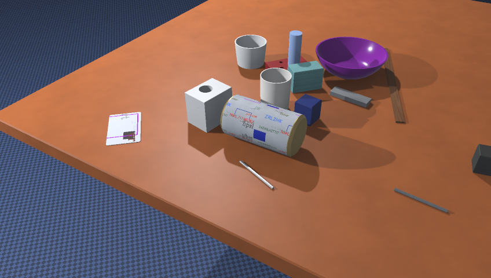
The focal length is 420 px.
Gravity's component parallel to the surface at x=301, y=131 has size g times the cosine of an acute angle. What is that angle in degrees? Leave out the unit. 0
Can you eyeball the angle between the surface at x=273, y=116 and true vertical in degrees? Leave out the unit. 70
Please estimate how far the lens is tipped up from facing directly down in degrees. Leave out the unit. 52
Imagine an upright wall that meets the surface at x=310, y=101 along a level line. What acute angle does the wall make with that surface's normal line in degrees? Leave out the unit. 0
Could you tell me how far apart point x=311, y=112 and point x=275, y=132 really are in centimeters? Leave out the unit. 10.5
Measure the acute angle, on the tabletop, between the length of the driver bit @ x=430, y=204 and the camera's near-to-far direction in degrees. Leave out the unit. 54
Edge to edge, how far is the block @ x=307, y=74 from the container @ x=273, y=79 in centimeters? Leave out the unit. 3.5
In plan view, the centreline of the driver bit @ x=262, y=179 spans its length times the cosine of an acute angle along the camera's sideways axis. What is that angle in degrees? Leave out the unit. 51
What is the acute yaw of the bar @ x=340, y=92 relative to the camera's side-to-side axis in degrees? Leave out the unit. 37
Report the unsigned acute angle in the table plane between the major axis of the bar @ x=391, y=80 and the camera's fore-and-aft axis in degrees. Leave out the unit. 10
